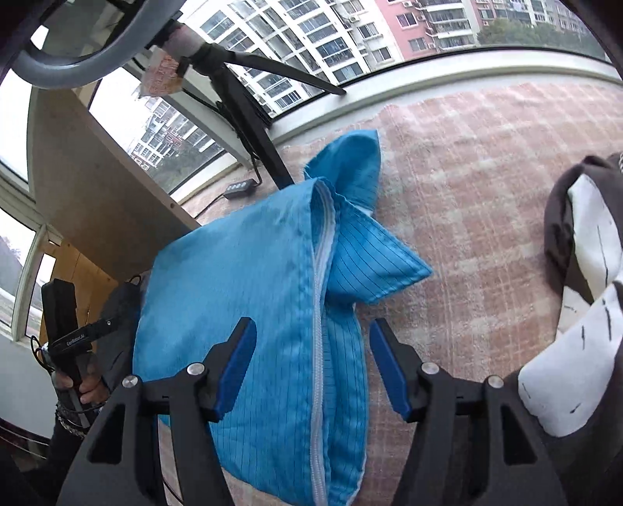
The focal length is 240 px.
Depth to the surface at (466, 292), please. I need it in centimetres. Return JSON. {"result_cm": 12.2}
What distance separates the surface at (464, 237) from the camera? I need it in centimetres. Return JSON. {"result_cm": 13.4}
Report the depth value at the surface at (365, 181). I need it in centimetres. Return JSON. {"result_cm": 17.0}
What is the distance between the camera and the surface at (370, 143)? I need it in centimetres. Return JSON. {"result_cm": 16.2}
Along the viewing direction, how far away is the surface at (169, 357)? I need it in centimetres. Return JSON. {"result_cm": 18.9}
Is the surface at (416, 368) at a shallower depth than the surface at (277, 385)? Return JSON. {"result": true}
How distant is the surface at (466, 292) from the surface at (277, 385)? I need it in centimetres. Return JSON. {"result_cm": 12.2}
